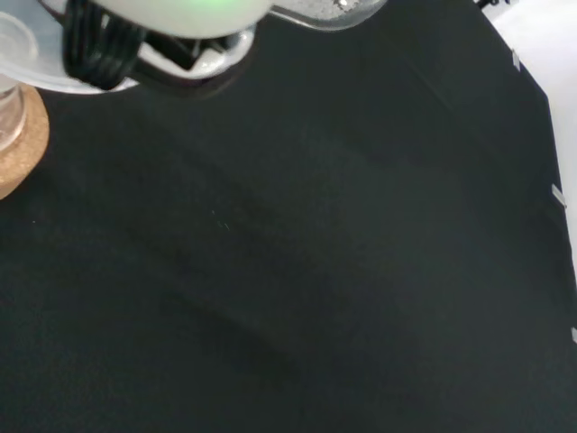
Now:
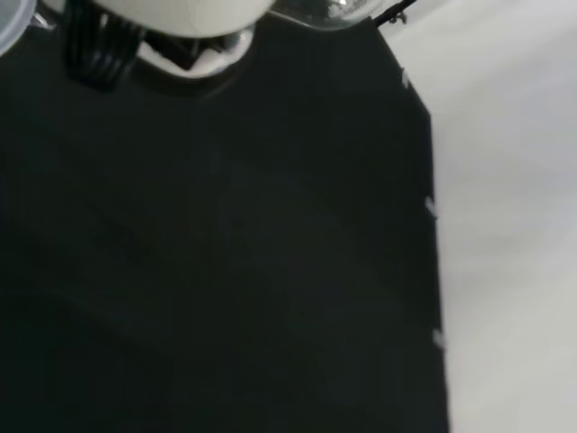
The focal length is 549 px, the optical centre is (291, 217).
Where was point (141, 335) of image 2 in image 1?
[278, 339]
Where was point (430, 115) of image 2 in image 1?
[546, 95]
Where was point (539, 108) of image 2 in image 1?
out of view
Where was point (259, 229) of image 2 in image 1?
[380, 228]
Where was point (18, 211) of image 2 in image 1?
[159, 222]
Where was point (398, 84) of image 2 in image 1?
[509, 66]
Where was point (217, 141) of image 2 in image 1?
[332, 141]
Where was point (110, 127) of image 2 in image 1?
[233, 136]
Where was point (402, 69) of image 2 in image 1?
[512, 51]
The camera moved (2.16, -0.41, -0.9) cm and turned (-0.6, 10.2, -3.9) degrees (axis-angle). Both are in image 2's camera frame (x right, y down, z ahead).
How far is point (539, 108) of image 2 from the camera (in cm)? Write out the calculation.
In image 1: out of view, so can't triangulate
Depth by eye: about 97.9 cm
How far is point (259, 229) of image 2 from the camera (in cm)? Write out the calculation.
In image 1: (380, 228)
Lens distortion: small
With the camera's turn undone = (380, 228) rotated by (0.6, -10.2, 3.9) degrees = (281, 225)
Shift in x = 281 - 259 = 22 px
Pixels from centre = 281 - 291 = -10 px
Depth = (focal length * move right - pixels from centre * move ahead) / shift = (549 * 2.16 - (-10) * (-0.9)) / 22 = (1185.84 - 9) / 22 = 1176.84 / 22 = 53.5 cm
